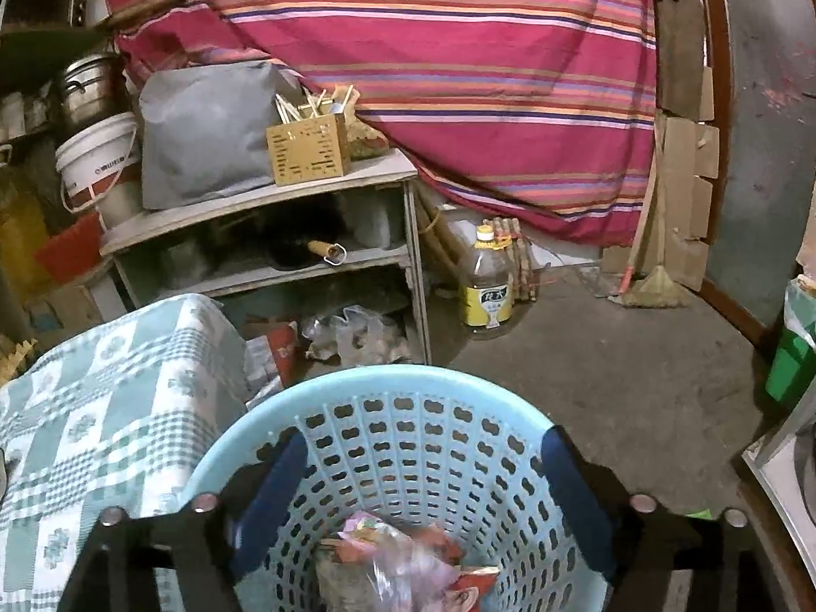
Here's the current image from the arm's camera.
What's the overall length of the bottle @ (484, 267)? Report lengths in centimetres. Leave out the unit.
33.1

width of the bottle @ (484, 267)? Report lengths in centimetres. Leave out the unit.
14.7

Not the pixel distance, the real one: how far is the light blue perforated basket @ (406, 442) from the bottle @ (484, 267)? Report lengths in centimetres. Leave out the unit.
77.2

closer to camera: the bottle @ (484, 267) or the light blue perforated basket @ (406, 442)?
light blue perforated basket

